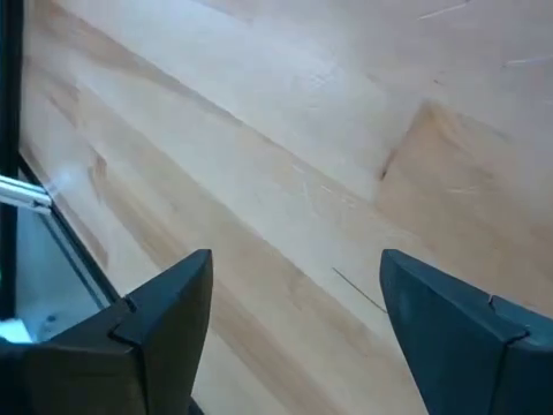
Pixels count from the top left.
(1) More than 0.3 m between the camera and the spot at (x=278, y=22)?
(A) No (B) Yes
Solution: (A) No
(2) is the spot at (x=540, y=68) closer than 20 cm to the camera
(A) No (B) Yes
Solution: (B) Yes
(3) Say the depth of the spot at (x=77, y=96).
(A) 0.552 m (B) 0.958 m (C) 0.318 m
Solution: (C) 0.318 m
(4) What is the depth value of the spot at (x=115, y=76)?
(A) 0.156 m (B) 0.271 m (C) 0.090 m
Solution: (B) 0.271 m
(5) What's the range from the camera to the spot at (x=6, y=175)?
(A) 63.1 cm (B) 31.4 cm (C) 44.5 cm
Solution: (C) 44.5 cm
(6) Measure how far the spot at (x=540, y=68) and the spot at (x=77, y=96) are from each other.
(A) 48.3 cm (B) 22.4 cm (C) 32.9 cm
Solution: (C) 32.9 cm
